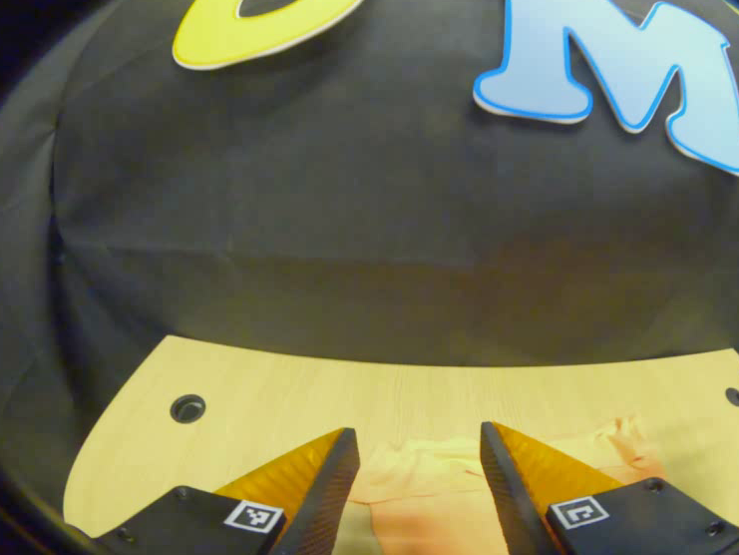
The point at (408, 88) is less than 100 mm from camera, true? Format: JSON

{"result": false}

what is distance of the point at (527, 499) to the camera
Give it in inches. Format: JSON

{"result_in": 2.8}

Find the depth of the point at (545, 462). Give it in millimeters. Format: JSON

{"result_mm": 91}

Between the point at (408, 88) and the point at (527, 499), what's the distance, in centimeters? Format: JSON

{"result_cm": 36.0}

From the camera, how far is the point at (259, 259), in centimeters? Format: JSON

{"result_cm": 39.7}

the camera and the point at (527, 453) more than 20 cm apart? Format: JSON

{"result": false}

